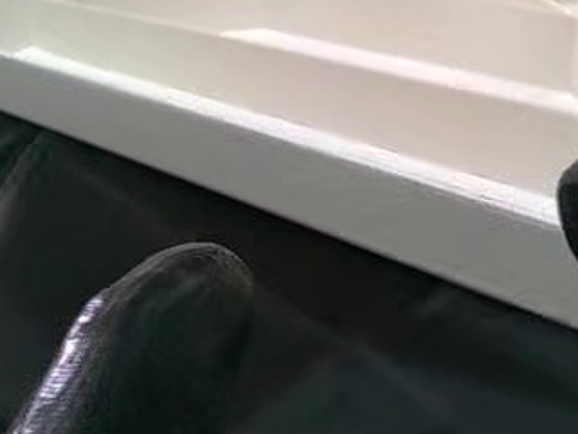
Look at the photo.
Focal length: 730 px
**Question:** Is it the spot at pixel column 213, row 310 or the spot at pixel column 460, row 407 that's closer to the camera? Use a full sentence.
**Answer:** Comparing the spot at pixel column 213, row 310 with the spot at pixel column 460, row 407, the nearer to the camera is the spot at pixel column 213, row 310.

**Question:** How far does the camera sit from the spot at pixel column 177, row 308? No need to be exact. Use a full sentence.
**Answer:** Seen from the camera, the spot at pixel column 177, row 308 lies at a depth of 3in.

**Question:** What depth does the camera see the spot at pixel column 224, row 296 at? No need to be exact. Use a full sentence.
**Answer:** The depth of the spot at pixel column 224, row 296 is 4in.

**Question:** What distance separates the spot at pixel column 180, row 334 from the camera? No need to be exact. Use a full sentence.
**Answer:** Measured from the camera, the spot at pixel column 180, row 334 is 3in away.

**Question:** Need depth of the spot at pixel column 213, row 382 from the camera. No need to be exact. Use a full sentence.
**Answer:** Relative to the camera, the spot at pixel column 213, row 382 sits at a depth of 3in.

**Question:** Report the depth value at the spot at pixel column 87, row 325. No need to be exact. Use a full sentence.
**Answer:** The camera is separated from the spot at pixel column 87, row 325 by 3in.

